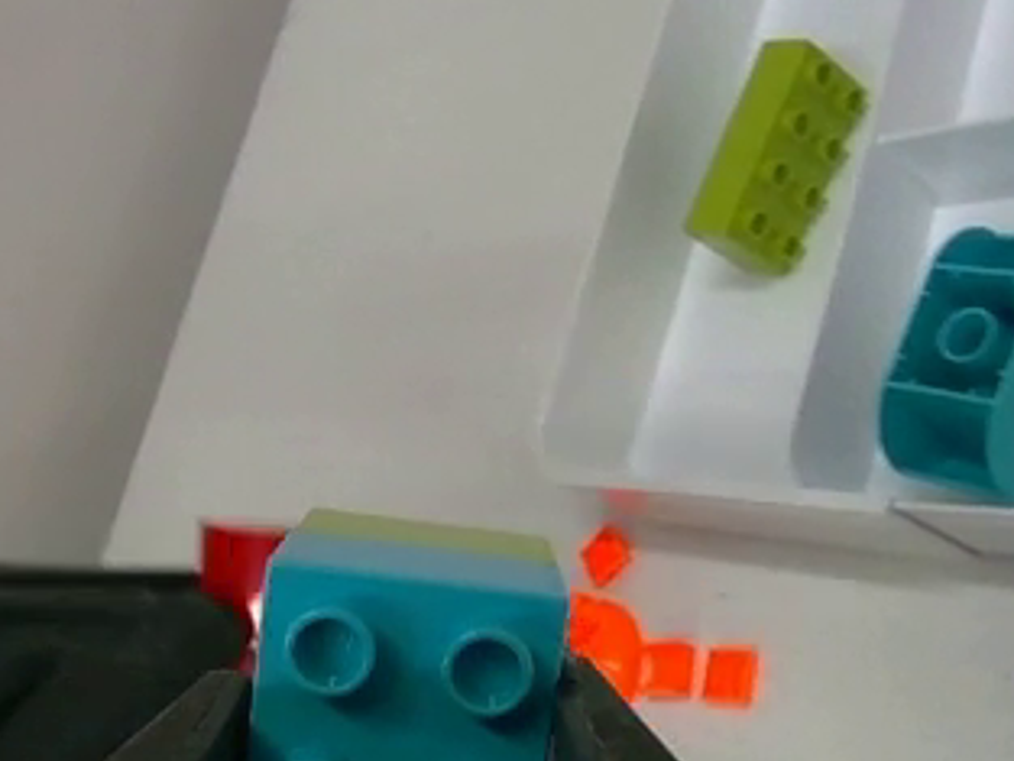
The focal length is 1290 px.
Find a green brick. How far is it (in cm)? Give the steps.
Location: (782, 150)
Opposite edges: (735, 259), (823, 54)
Apparent size = √((823 − 735)² + (259 − 54)²) = 223 px
Physical size ≈ 6.4 cm
Distance = focal length × physical size ÷ apparent size = 1290 × 6.4 ÷ 223 = 37.0 cm
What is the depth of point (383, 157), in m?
0.64
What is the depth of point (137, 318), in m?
0.84
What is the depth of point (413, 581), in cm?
13.1
